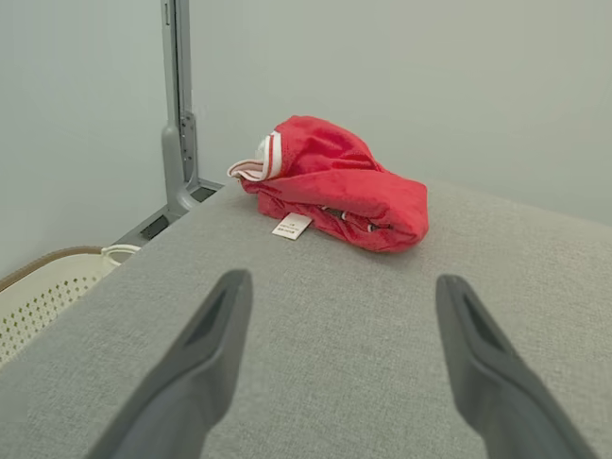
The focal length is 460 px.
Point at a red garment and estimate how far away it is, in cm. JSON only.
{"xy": [314, 176], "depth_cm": 40.4}
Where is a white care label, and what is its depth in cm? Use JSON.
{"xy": [294, 223], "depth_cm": 42.8}
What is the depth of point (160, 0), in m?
0.78
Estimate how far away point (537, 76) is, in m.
0.78
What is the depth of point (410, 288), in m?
0.37
